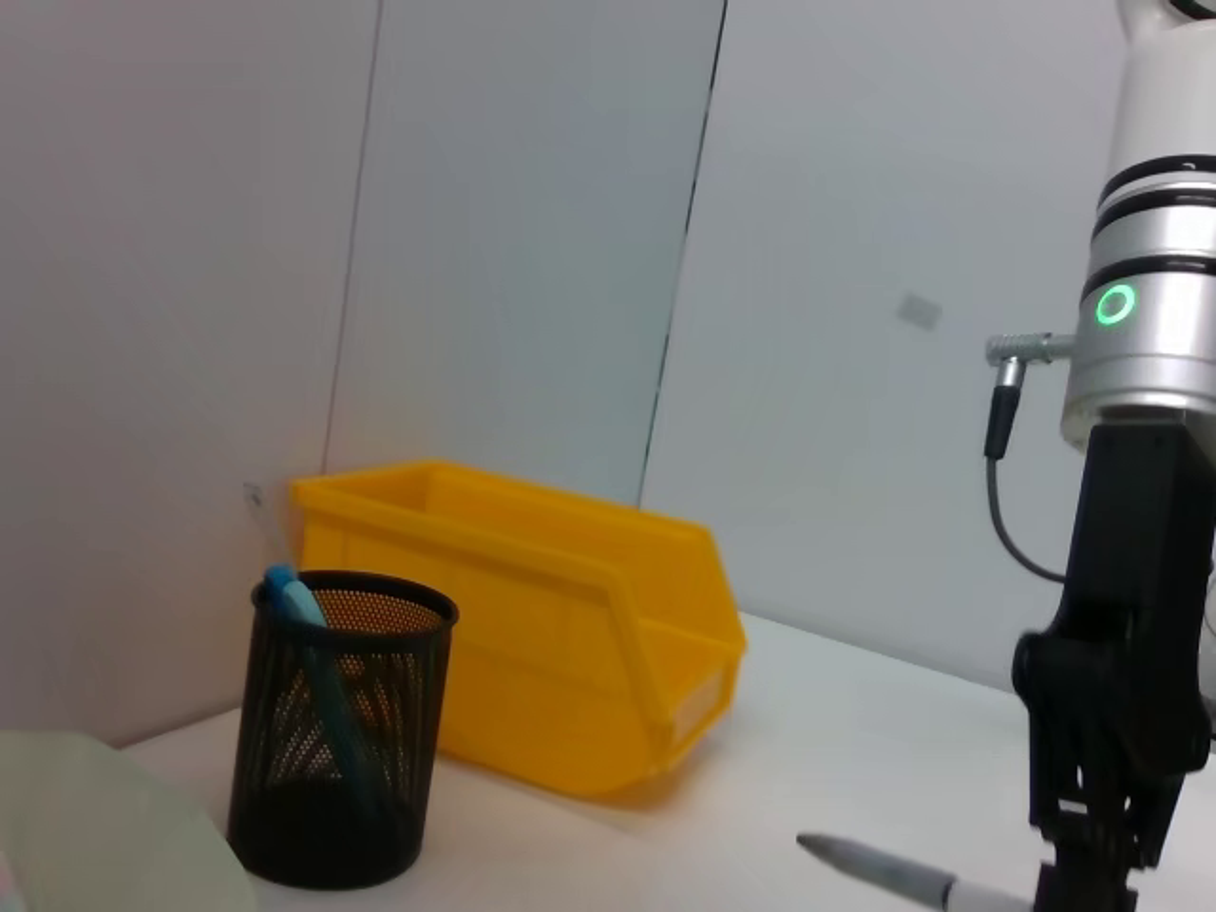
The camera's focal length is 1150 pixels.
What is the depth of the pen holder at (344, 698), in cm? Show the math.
Real size: about 7.5 cm
Edges: (241, 720), (436, 741)
Size in pixels = sqrt((436 - 241)^2 + (741 - 720)^2) = 196 px
Distance = focal length * real size / size in pixels = 1150 * 7.5 / 196 = 44.0 cm
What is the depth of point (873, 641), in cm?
91.3
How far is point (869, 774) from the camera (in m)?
0.655
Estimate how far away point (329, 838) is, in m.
0.445
